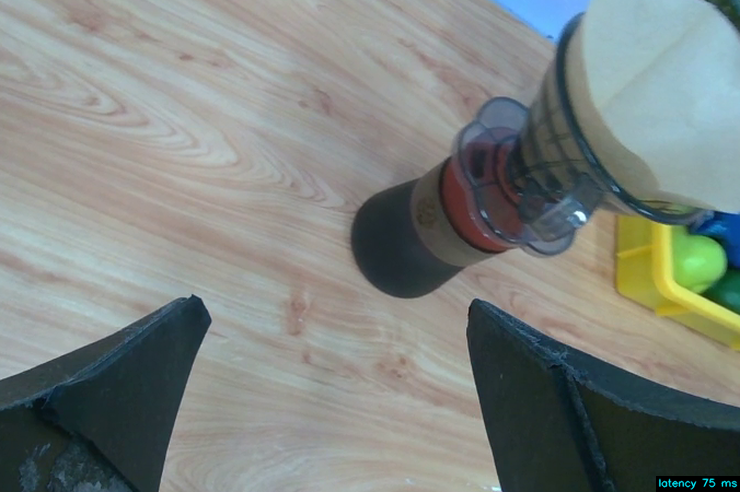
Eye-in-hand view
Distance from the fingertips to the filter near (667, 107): 6.2 in.
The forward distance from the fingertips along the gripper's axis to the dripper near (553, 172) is 3.2 in.
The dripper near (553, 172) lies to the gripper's right.
